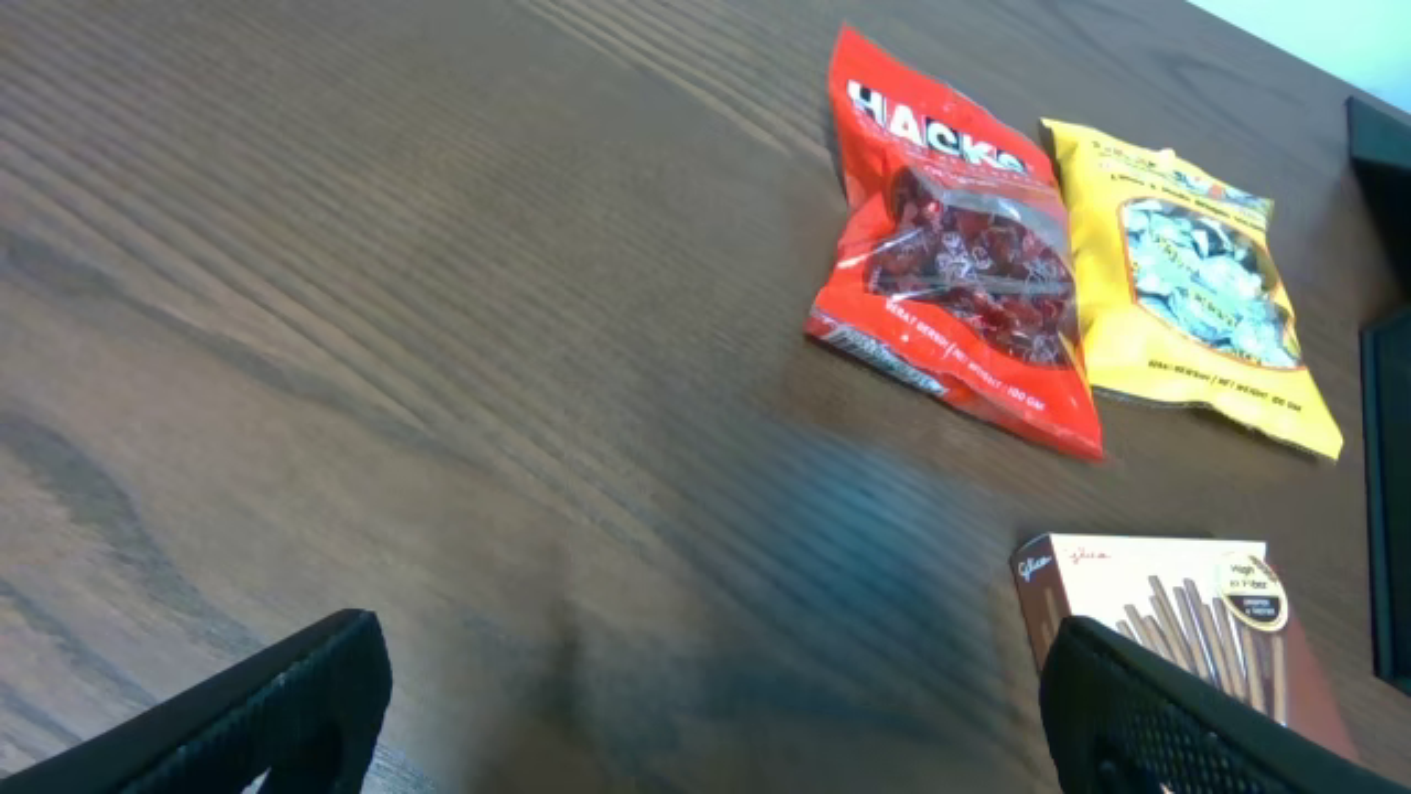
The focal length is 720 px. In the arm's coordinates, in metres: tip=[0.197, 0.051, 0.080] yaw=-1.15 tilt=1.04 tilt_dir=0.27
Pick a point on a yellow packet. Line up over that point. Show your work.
Yellow packet: pixel (1182, 301)
Where the gripper would land: (612, 736)
Error right in the image ≈ 0.199 m
Error up in the image ≈ 0.152 m
Image right, in the arm's axes = (cos(yaw), sin(yaw)) = (cos(-1.15), sin(-1.15)) = (0.408, -0.913)
Image up, in the arm's axes = (-sin(yaw), cos(yaw)) = (0.913, 0.408)
Move = error right * image right + error up * image up = 0.199 * (0.408, -0.913) + 0.152 * (0.913, 0.408) = (0.220, -0.120) m
Goal = tip + move = (0.197, 0.051) + (0.220, -0.120) = (0.417, -0.069) m
Length of the move = sqrt(0.220^2 + (-0.120)^2) = 0.251 m
Lined up already (within 0.02 m)? 0.251 >= 0.02, so no
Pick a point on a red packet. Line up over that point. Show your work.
Red packet: pixel (949, 305)
Where the gripper would land: (612, 736)
Error right in the image ≈ 0.093 m
Error up in the image ≈ 0.124 m
Image right, in the arm's axes = (cos(yaw), sin(yaw)) = (cos(-1.15), sin(-1.15)) = (0.408, -0.913)
Image up, in the arm's axes = (-sin(yaw), cos(yaw)) = (0.913, 0.408)
Move = error right * image right + error up * image up = 0.093 * (0.408, -0.913) + 0.124 * (0.913, 0.408) = (0.151, -0.034) m
Goal = tip + move = (0.197, 0.051) + (0.151, -0.034) = (0.348, 0.017) m
Length of the move = sqrt(0.151^2 + (-0.034)^2) = 0.155 m
Lined up already (within 0.02 m)? 0.155 >= 0.02, so no
